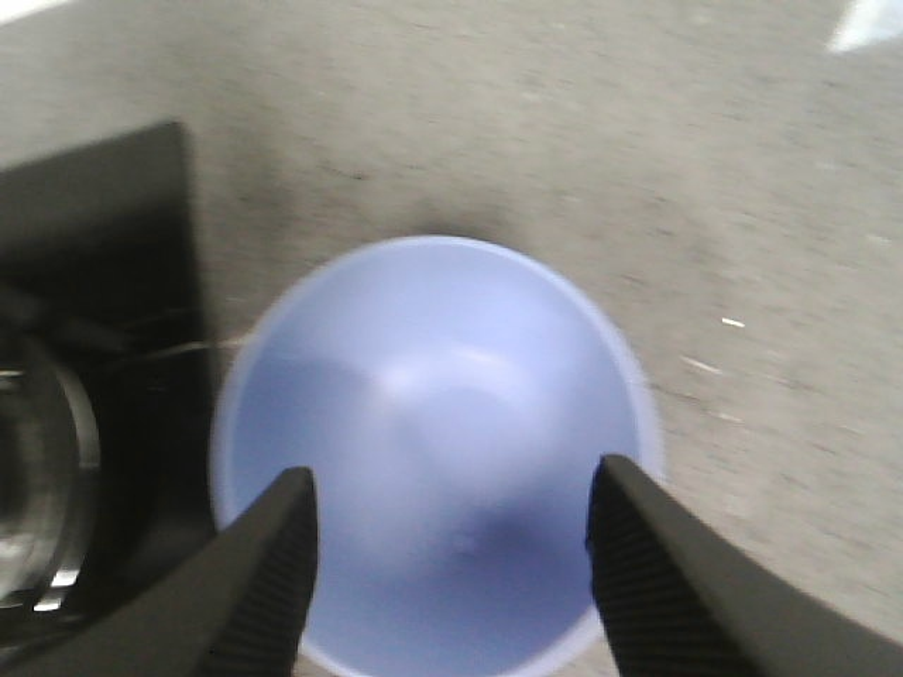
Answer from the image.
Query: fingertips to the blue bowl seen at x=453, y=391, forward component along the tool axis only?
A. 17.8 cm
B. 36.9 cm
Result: A. 17.8 cm
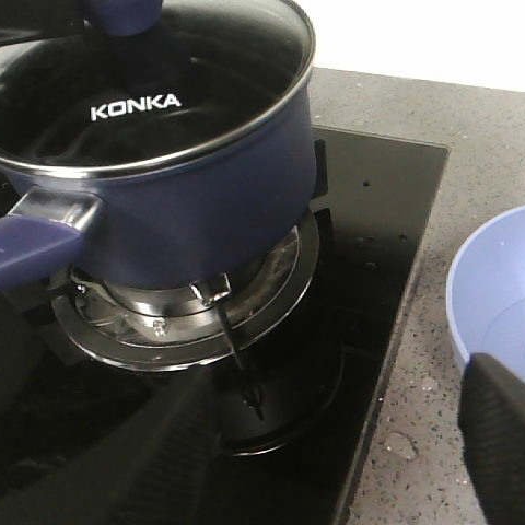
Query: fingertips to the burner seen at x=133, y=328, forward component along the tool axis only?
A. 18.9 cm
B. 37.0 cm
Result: A. 18.9 cm
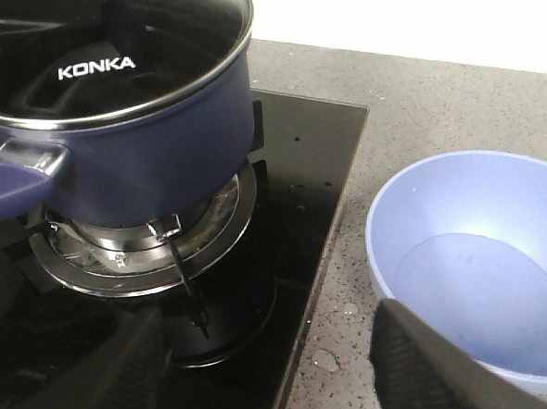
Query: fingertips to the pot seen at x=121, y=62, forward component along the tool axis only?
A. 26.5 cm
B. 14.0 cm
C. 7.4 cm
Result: B. 14.0 cm
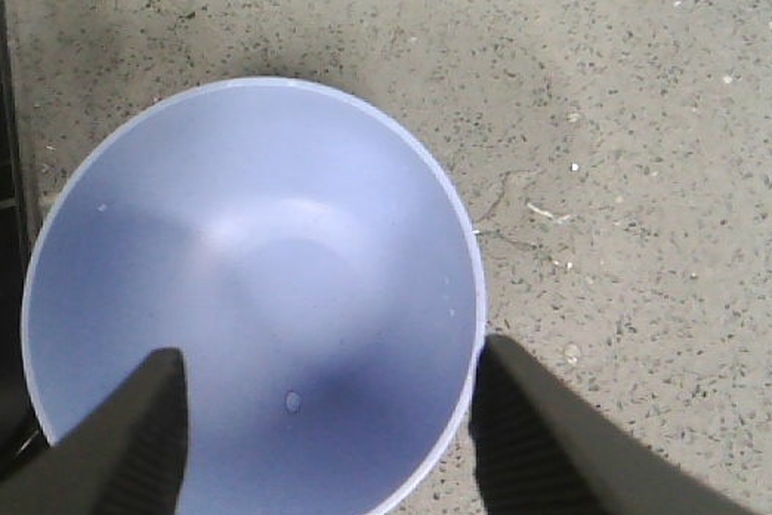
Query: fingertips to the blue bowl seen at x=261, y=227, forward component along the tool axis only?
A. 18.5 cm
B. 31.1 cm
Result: A. 18.5 cm
